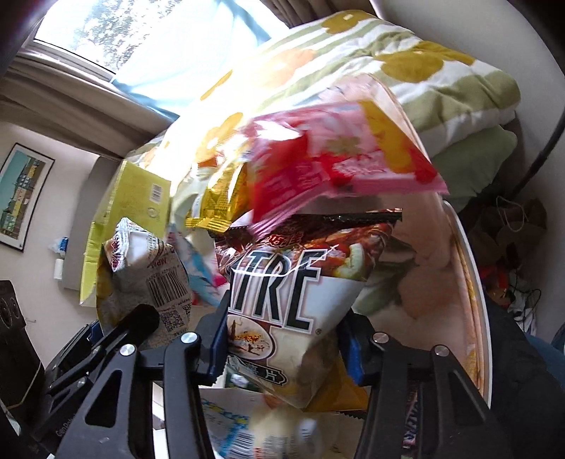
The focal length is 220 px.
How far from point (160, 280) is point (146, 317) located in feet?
0.101

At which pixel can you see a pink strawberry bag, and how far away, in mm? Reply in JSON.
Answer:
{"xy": [317, 169], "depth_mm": 97}

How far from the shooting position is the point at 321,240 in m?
0.091

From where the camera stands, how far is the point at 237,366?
89 millimetres

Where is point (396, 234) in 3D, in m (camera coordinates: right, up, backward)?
(0.082, 0.004, -0.141)

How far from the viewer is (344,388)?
94 millimetres

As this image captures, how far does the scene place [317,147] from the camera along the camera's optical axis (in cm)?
10.1

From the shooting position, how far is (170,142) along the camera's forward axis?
3.000ft

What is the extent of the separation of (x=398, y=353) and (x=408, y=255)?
0.089 m

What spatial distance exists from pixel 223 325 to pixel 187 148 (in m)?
0.892

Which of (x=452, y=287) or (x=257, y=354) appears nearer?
(x=257, y=354)

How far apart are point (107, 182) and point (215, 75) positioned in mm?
1036

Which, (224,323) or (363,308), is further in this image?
(363,308)

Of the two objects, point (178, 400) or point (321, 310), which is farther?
point (321, 310)

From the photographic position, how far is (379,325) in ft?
0.436

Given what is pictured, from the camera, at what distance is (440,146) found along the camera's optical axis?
0.274 metres

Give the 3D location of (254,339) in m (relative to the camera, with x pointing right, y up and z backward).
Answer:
(-0.012, -0.042, -0.085)

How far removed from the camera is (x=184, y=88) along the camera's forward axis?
1.033 meters
